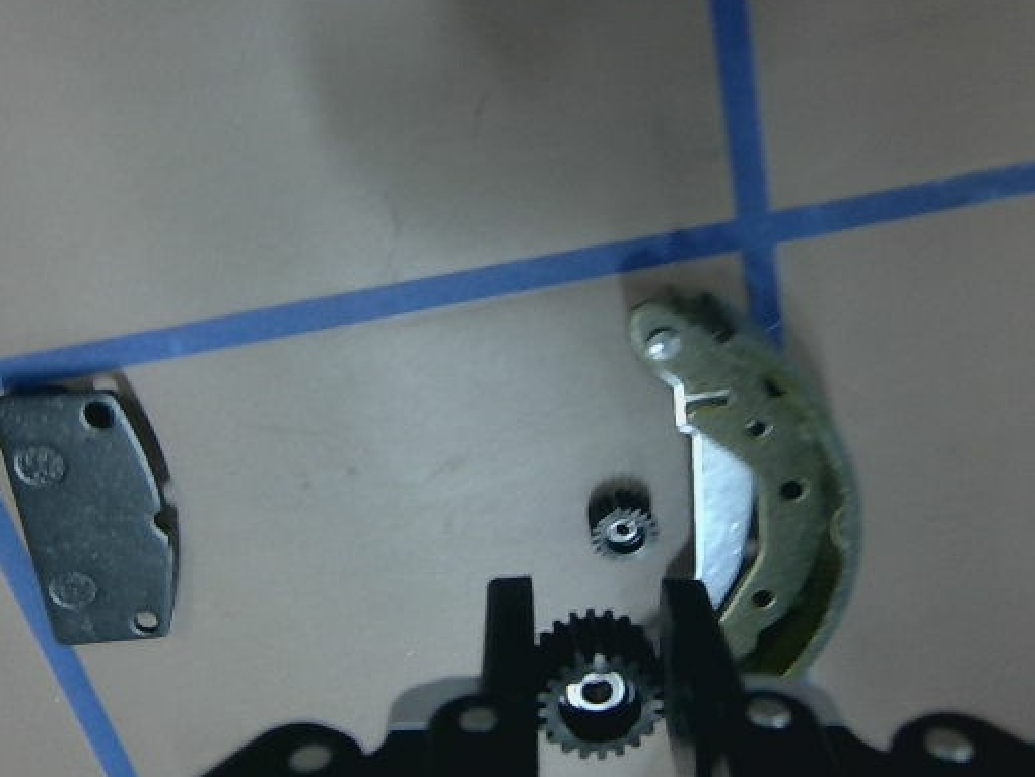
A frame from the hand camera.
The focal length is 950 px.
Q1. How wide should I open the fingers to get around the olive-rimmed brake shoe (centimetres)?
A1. Just about 4.6 centimeters.

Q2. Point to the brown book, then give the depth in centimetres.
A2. There isn't a brown book in this view.

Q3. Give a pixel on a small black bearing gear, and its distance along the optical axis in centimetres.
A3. (591, 694), 15.6 centimeters

